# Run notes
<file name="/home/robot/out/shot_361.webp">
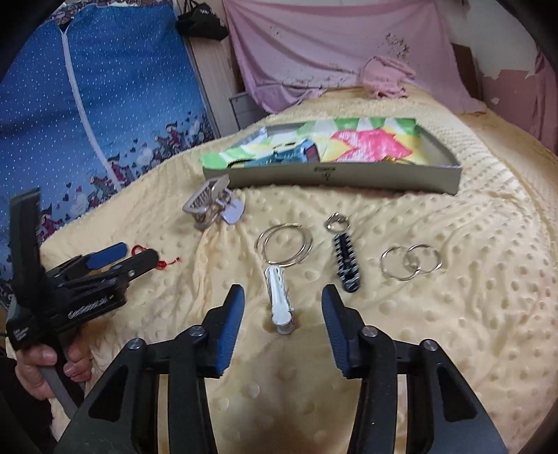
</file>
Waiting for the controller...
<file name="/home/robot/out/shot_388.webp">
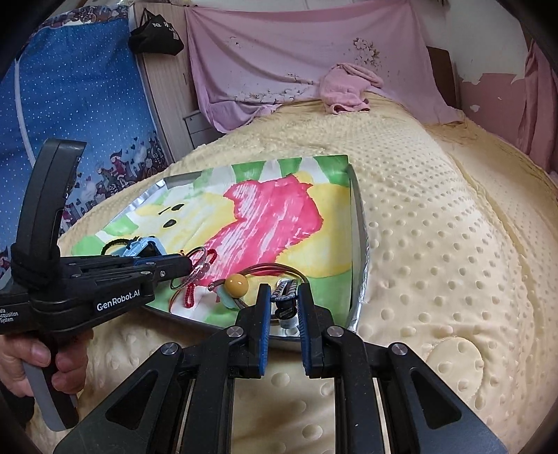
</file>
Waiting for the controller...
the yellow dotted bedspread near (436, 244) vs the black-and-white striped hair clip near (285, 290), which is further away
the yellow dotted bedspread

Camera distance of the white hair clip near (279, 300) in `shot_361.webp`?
~14.1 cm

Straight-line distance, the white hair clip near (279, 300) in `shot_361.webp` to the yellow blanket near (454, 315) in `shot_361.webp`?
~11.8 cm

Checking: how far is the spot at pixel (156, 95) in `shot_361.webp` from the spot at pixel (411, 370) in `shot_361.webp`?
~123.2 cm

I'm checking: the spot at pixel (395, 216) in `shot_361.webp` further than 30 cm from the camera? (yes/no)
no

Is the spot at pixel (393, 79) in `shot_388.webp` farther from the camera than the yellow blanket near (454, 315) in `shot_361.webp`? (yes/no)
yes

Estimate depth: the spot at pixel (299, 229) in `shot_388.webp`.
~22.8 cm

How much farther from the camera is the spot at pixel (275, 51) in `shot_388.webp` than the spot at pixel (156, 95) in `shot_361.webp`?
28.2 cm

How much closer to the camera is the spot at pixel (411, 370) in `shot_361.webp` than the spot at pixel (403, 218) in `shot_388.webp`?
14.7 cm

